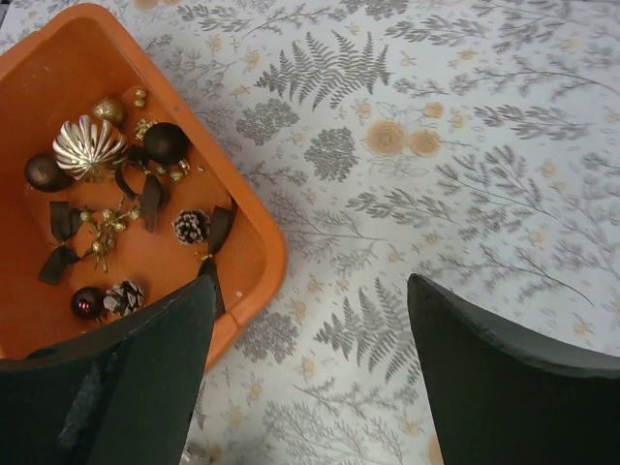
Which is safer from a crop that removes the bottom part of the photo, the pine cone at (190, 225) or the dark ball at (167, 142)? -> the dark ball
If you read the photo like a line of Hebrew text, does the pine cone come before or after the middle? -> after
